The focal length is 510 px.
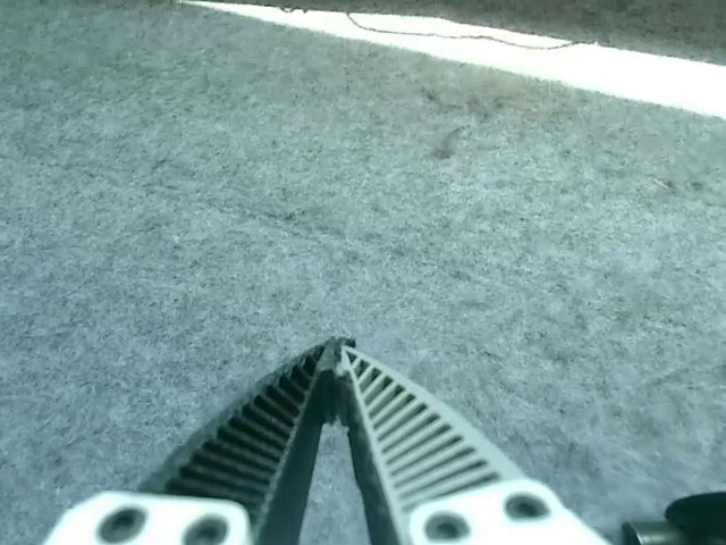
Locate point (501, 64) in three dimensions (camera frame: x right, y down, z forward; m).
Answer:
(0.087, -0.131, 0.324)

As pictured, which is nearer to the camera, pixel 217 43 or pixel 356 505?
pixel 356 505

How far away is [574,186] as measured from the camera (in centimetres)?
27.2

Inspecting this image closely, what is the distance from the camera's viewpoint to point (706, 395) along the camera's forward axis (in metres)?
0.214

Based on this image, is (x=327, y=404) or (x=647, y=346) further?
(x=647, y=346)

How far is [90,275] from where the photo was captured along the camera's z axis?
10.35 inches

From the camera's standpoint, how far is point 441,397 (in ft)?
0.724

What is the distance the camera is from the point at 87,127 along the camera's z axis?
317mm

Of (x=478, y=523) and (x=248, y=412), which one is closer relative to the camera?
(x=478, y=523)

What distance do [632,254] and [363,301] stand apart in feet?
0.436

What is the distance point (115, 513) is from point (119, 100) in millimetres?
317

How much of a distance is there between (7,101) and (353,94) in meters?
0.227

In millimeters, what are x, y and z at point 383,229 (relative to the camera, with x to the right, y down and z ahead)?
(11, -22, 266)

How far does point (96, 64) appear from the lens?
0.347m

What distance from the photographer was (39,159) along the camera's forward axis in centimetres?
30.6

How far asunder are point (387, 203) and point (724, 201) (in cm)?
17.3

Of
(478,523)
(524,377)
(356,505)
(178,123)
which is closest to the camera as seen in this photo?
(478,523)

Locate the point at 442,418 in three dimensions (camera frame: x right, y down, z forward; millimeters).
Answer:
(15, 28, 97)

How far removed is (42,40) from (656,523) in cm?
45.9

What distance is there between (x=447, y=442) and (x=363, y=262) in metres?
0.170

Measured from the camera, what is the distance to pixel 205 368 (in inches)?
9.21

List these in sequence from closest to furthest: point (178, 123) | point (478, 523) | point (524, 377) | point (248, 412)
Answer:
point (478, 523), point (248, 412), point (524, 377), point (178, 123)

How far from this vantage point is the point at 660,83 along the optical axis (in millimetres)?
308
